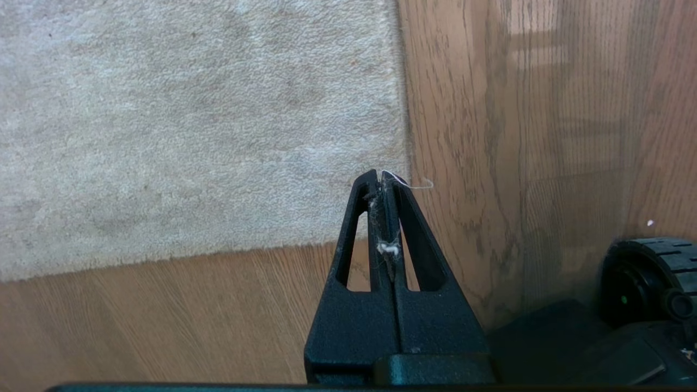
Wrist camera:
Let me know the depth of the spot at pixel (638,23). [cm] Around 37.3 cm
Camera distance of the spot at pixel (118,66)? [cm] Around 40.3 cm
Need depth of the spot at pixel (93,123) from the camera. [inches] Around 17.0 in
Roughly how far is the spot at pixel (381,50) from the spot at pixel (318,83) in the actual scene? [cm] Around 7.8 cm
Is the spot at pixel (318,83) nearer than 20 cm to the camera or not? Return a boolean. False
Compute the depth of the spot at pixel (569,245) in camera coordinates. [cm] Around 48.2 cm
